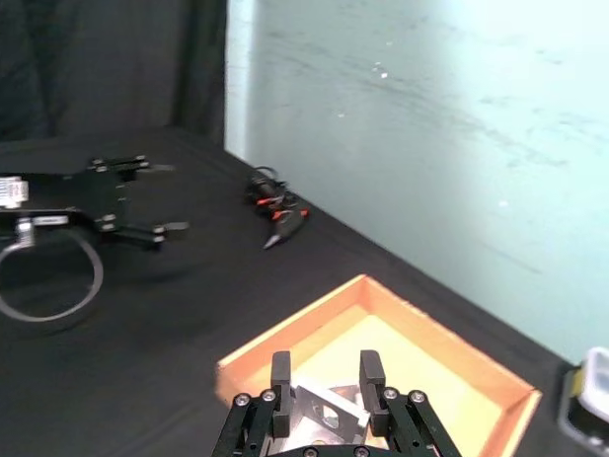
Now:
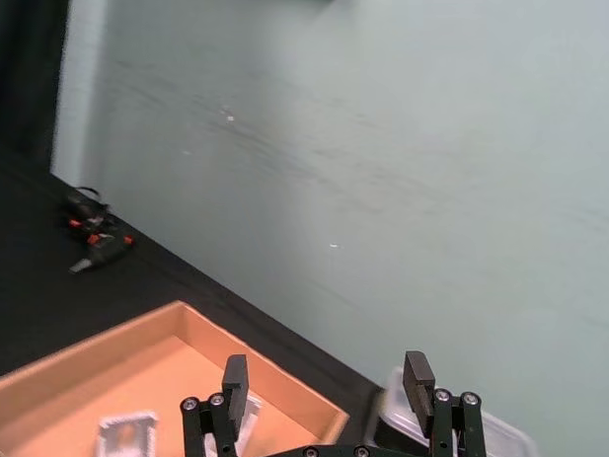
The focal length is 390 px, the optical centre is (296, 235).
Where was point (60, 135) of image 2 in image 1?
[228, 113]
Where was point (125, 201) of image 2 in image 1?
[286, 167]
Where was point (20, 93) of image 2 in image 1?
[196, 82]
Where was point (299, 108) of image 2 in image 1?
[463, 53]
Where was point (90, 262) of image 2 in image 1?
[278, 237]
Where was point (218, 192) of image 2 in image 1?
[375, 153]
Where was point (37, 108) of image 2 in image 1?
[209, 92]
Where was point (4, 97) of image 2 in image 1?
[186, 88]
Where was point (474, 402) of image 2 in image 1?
on the gripper
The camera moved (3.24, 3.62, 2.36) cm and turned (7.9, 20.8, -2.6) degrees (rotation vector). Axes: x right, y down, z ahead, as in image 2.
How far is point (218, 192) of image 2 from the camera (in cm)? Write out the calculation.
Same point in image 1: (375, 153)
Lens distortion: small
Without the rotation = (375, 153) rotated by (-7.9, -20.8, 2.6) degrees = (234, 209)
Shift in y = 209 - 192 = 17 px
Pixels from centre = 209 - 235 = -26 px
Depth = (focal length × move down - pixels from centre × move ahead) / shift = (390 × 3.62 - (-26) × 2.36) / 17 = (1411.8 - (-61.36)) / 17 = 1473.16 / 17 = 86.7 cm
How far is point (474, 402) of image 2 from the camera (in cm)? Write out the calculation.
Same point in image 1: it moves with the camera, so can't triangulate
Depth by eye ≈ 13.5 cm
